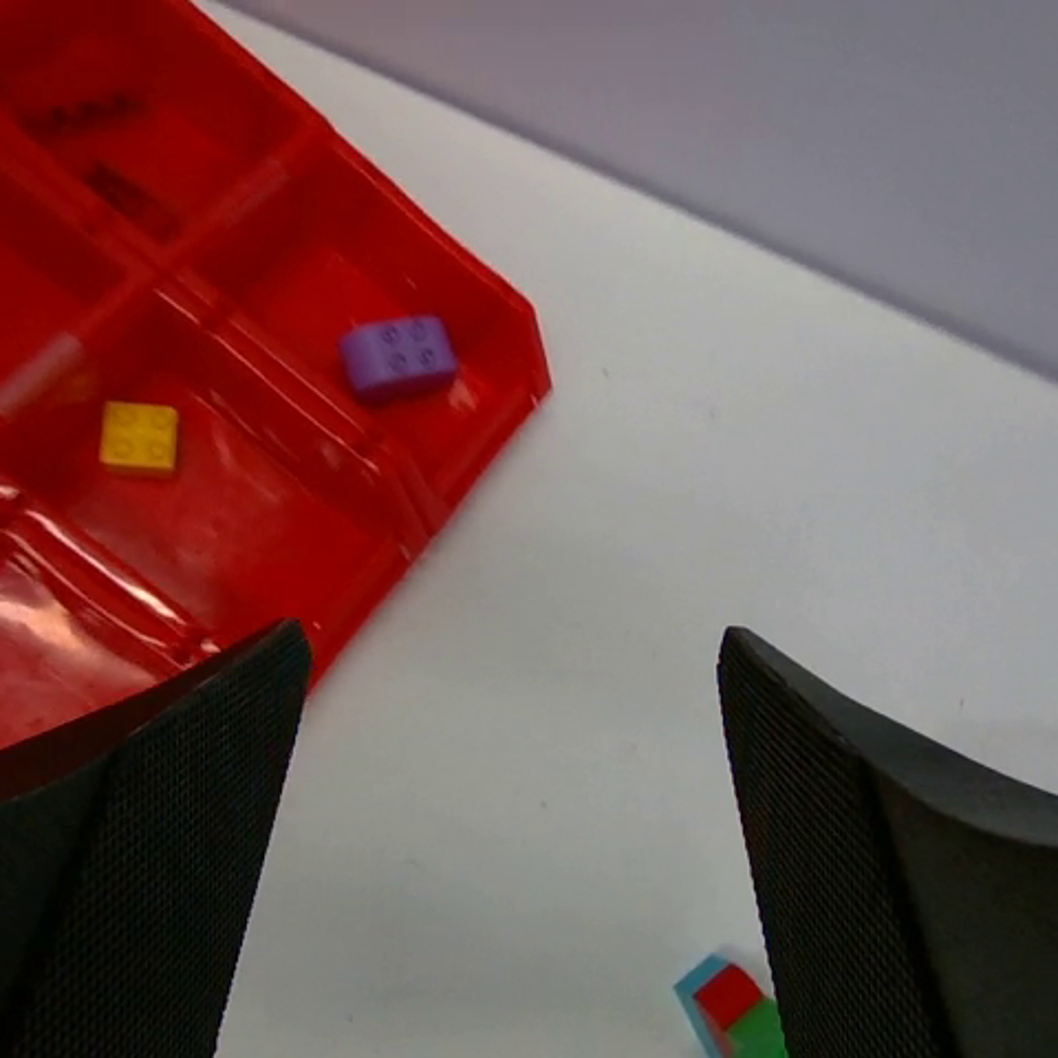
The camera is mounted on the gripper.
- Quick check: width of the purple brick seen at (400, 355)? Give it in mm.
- 41 mm
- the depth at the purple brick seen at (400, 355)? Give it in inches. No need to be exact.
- 18 in
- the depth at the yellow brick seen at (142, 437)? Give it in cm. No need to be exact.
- 42 cm
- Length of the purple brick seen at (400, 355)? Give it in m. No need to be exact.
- 0.06 m
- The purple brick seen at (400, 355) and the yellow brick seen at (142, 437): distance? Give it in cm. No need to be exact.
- 14 cm
